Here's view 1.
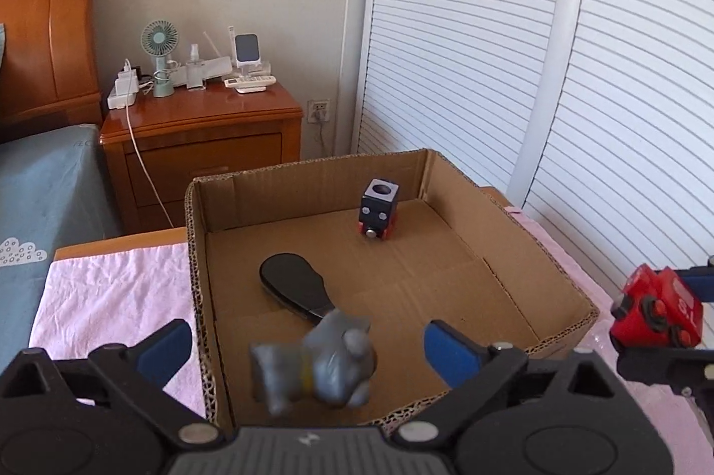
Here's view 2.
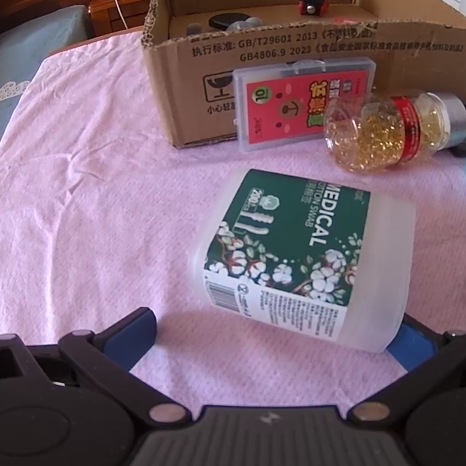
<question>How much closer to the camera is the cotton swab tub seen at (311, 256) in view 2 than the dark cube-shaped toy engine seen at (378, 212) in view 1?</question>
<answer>20.0 cm</answer>
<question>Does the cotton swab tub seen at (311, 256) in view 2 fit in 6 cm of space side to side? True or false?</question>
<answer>False</answer>
